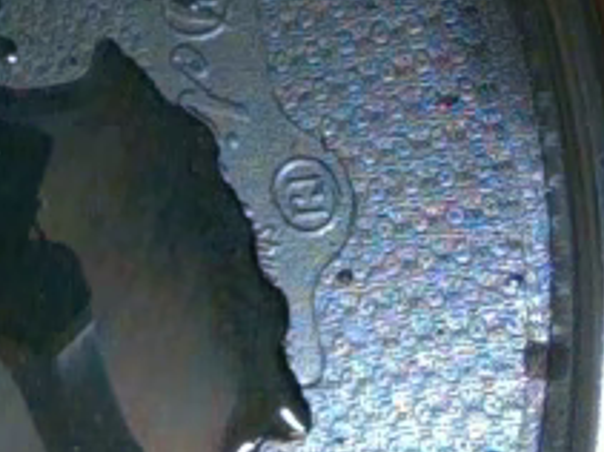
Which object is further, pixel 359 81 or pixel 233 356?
pixel 233 356

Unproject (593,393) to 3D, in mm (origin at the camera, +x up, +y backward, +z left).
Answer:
(-26, -146, -46)

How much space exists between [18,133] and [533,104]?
0.111 metres

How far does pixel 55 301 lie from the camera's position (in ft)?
0.663

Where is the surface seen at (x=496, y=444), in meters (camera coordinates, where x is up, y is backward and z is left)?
(-0.037, -0.158, -0.033)

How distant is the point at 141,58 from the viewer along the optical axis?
0.181 metres

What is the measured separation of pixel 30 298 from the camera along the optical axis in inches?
8.10

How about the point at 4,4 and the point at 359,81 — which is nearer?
the point at 359,81

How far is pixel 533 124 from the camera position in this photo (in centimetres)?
14.3

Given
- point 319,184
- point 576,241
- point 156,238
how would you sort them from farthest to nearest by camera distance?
point 156,238
point 319,184
point 576,241

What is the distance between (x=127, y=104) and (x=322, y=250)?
0.163ft

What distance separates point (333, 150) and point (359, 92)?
0.011 m

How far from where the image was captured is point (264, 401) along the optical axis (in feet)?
0.592

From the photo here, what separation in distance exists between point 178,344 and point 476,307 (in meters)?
0.063

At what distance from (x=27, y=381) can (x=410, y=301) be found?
3.69 inches

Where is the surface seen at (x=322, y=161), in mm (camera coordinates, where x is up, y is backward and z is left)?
(12, -165, -4)

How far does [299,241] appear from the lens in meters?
0.171

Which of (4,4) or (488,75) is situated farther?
(4,4)

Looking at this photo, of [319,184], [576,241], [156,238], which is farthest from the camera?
[156,238]

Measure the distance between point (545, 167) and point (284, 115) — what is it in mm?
49

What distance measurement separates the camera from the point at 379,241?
16.2 cm

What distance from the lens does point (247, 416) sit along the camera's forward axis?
0.600 feet

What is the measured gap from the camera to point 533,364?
152 mm
